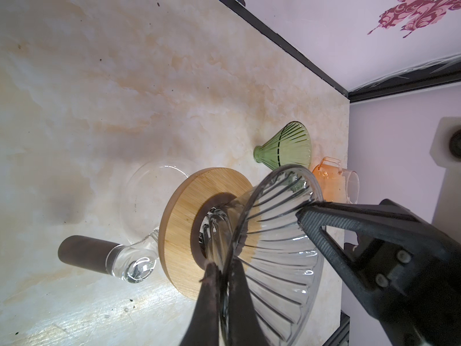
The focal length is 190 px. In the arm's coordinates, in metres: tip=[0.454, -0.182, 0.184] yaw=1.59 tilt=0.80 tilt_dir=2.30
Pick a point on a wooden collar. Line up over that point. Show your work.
Wooden collar: pixel (186, 215)
Going straight down, the gripper lands at: (175, 245)
Error right in the image ≈ 0.009 m
Error up in the image ≈ 0.018 m
Image right, in the arm's axes = (cos(yaw), sin(yaw)) = (cos(1.59), sin(1.59)) = (-0.019, 1.000)
Image up, in the arm's axes = (-sin(yaw), cos(yaw)) = (-1.000, -0.019)
Move = error right · image right + error up · image up = 0.009 · (-0.019, 1.000) + 0.018 · (-1.000, -0.019) = (-0.018, 0.009) m
New position = tip + move = (0.454, -0.182) + (-0.018, 0.009) = (0.436, -0.173) m
Length of the move = √((-0.018)² + 0.009²) = 0.02012 m
Lined up before moving (within 0.02 m)? 0.02012 ≥ 0.02, so no
